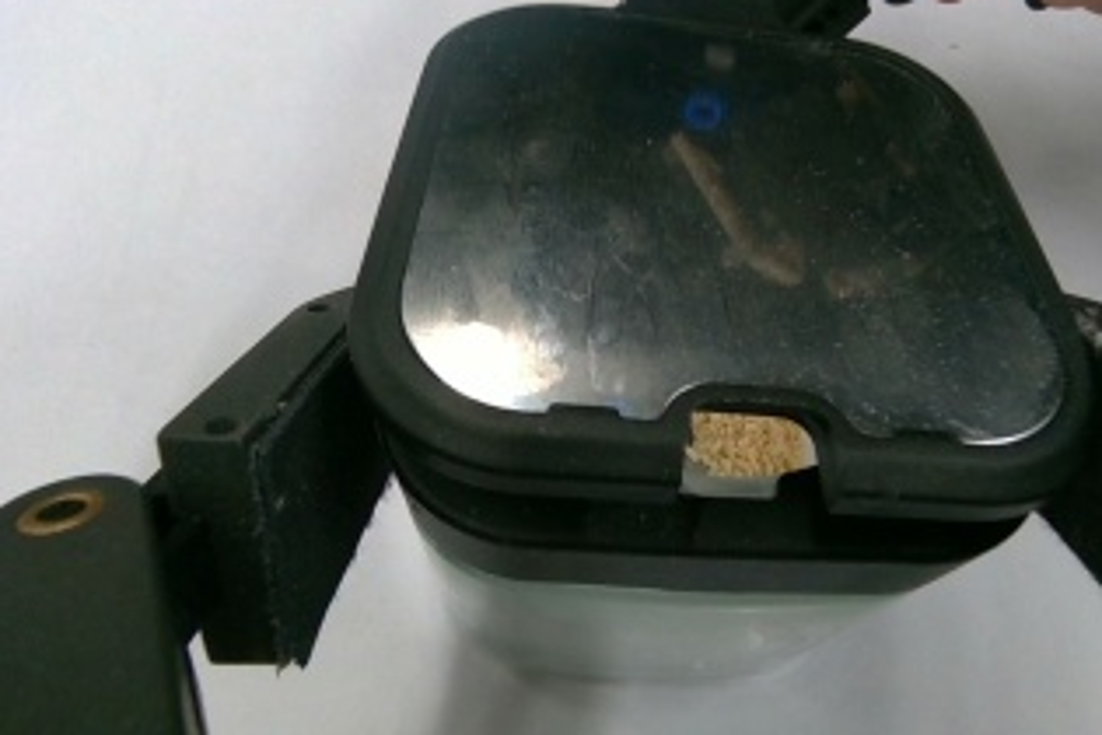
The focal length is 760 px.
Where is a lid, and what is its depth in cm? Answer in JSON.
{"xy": [697, 218], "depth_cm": 7.9}
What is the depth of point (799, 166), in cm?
8.5
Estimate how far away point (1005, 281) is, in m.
0.079
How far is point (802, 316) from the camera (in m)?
0.073
